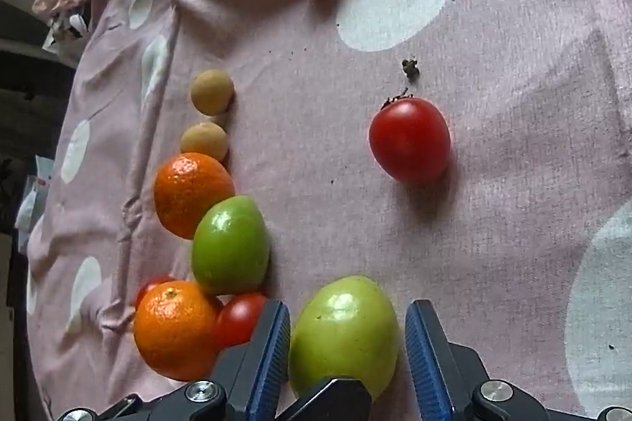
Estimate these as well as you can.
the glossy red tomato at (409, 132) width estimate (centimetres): 2.7
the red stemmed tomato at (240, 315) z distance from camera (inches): 6.1
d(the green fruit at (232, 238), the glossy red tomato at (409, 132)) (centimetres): 8.2
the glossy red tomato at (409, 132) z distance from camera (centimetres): 13.4
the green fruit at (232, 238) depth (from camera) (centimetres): 16.7
